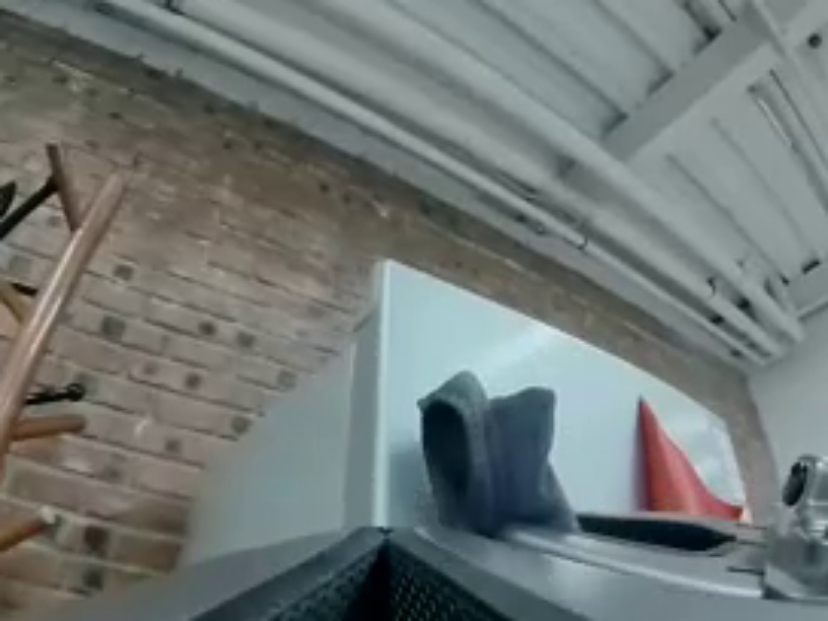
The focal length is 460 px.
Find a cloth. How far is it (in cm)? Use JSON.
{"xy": [491, 473], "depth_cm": 17.4}
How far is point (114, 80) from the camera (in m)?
1.041
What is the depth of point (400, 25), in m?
1.034
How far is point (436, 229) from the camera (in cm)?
142.5
